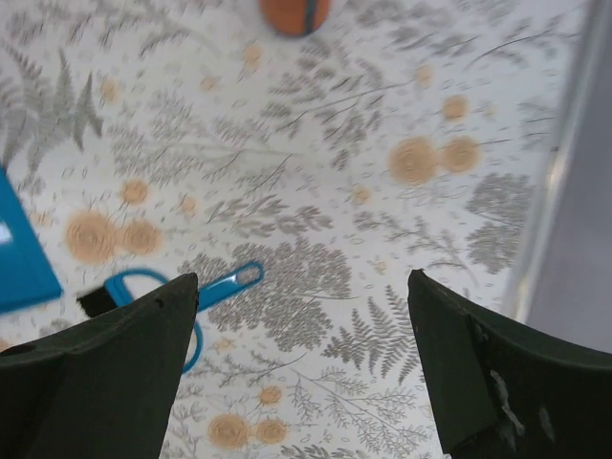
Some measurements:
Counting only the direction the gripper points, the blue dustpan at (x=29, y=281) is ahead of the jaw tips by 9 cm.
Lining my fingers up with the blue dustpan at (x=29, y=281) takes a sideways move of 24 cm left.
